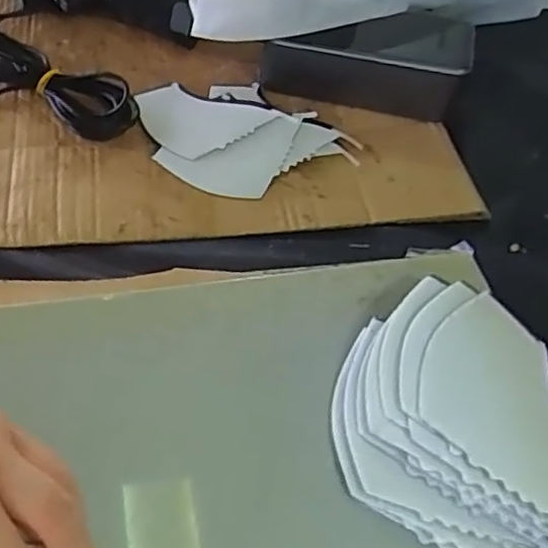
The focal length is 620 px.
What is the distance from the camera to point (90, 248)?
36.9 centimetres

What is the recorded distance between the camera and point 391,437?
0.929ft

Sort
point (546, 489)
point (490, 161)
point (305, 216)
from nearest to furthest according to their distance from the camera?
1. point (546, 489)
2. point (305, 216)
3. point (490, 161)

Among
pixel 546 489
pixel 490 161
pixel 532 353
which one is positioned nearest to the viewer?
pixel 546 489

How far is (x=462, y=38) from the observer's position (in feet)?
1.404

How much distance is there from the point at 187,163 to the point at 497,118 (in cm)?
21.5

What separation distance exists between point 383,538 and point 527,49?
1.270ft

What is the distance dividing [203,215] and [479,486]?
200 millimetres

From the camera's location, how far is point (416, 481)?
284 mm

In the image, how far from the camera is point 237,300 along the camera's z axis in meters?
0.319

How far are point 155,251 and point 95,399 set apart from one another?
118 millimetres

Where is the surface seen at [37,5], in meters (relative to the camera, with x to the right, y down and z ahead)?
(-0.189, -0.218, 0.453)

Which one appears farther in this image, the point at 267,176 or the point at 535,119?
the point at 535,119

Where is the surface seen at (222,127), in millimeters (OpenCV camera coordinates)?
(-35, -100, 417)

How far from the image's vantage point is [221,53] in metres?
0.466

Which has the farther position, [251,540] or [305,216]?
[305,216]

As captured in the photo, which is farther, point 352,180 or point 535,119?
point 535,119

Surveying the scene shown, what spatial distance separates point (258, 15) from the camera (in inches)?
15.66

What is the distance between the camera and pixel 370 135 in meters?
0.443

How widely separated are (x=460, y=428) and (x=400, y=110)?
0.811 feet

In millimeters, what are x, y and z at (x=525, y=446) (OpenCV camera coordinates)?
(89, 61, 282)

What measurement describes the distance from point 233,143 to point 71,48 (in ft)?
0.536

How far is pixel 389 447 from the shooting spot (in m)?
0.284
